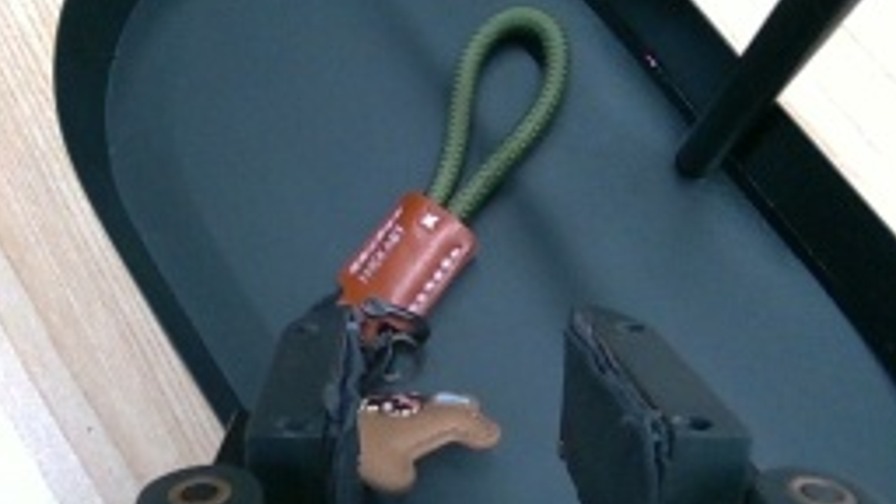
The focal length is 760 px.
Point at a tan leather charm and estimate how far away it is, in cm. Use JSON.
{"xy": [421, 435], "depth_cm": 19.1}
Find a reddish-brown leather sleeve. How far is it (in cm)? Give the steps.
Location: (407, 253)
Edges: (378, 300), (447, 212)
Size in pixels = √((447 - 378)² + (300 - 212)²) = 112 px
Physical size ≈ 3.0 cm
Depth = focal length × physical size / size in pixels = 760 × 3.0 / 112 = 20.4 cm
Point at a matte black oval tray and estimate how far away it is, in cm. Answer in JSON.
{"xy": [778, 344], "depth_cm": 19.9}
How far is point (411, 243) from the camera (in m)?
0.201
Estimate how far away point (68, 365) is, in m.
0.211
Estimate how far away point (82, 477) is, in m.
0.205
